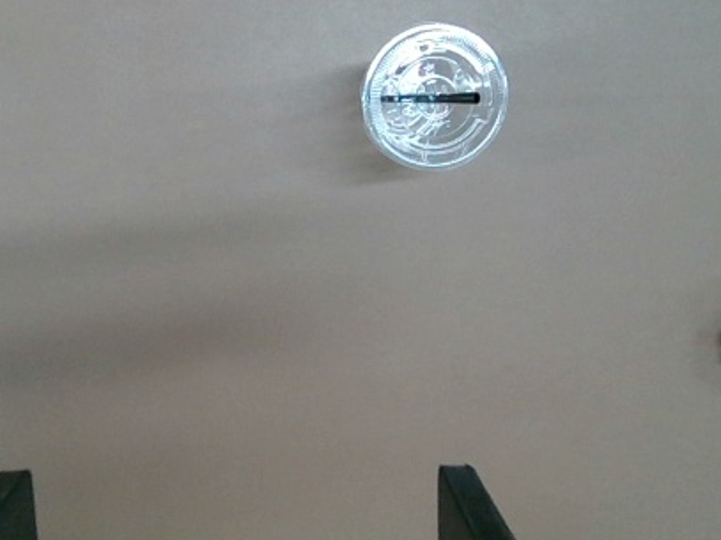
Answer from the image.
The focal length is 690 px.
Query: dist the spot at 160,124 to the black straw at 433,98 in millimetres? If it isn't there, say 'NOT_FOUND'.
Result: Around 256 millimetres, point to point.
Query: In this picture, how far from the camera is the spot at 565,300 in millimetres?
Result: 653 millimetres or so.
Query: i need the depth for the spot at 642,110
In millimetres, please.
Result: I'd say 619 millimetres.
